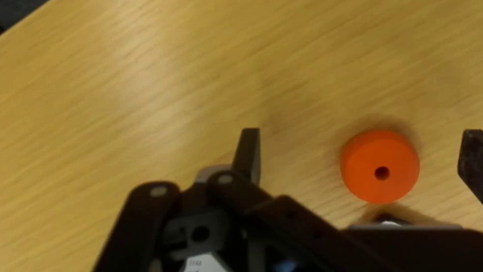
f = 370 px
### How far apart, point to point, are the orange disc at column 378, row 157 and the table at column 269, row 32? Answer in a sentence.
The segment joining the orange disc and the table has a length of 76 mm.

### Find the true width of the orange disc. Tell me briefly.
The orange disc has a width of 37 mm.

